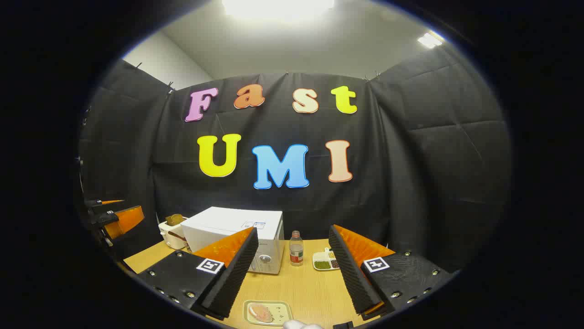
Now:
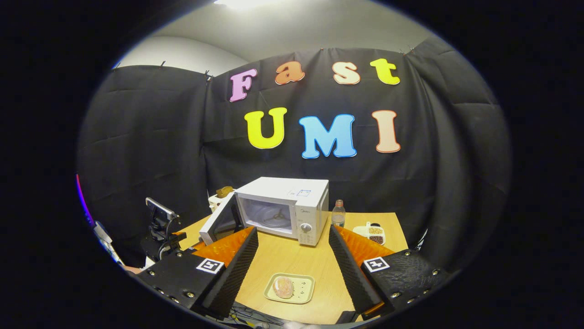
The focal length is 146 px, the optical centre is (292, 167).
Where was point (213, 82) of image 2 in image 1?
[172, 97]
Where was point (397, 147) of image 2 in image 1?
[348, 176]
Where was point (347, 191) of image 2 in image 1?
[301, 220]
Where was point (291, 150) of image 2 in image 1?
[243, 180]
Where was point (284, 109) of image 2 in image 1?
[239, 136]
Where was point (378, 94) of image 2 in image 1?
[334, 124]
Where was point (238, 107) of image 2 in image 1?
[192, 129]
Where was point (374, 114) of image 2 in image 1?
[327, 144]
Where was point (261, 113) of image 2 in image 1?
[214, 138]
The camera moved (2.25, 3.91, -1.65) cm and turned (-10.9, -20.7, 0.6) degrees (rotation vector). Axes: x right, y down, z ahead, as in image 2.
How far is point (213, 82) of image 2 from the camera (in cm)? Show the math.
Same point in image 1: (172, 97)
Lens distortion: too large to triangulate
Estimated depth ~ 97.5 cm
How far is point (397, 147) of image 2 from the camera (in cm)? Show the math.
Same point in image 1: (348, 176)
Lens distortion: too large to triangulate
Estimated depth ~ 71.7 cm
